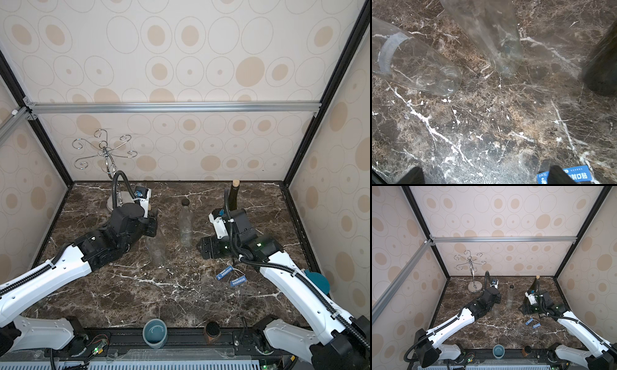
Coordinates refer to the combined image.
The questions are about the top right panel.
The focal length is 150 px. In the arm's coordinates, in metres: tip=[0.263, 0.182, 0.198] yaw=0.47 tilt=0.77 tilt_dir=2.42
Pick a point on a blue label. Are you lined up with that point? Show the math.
Blue label: pixel (576, 174)
Going straight down, the gripper lands at: (521, 144)
Gap right in the picture: about 0.082 m
Gap up in the picture: about -0.037 m
Picture right, in the arm's axes = (cos(yaw), sin(yaw)) = (cos(0.47), sin(0.47)) = (0.892, 0.453)
Picture up, in the arm's axes = (-sin(yaw), cos(yaw)) = (-0.453, 0.892)
Move = gap right * picture right + gap up * picture up = 0.082 * (0.892, 0.453) + (-0.037) * (-0.453, 0.892) = (0.090, 0.004) m
Target = tip + move = (0.263, 0.182) + (0.090, 0.004) = (0.353, 0.186) m
Length of the move = sqrt(0.090^2 + 0.004^2) = 0.090 m
Lined up (within 0.02 m)? 0.090 >= 0.02, so no
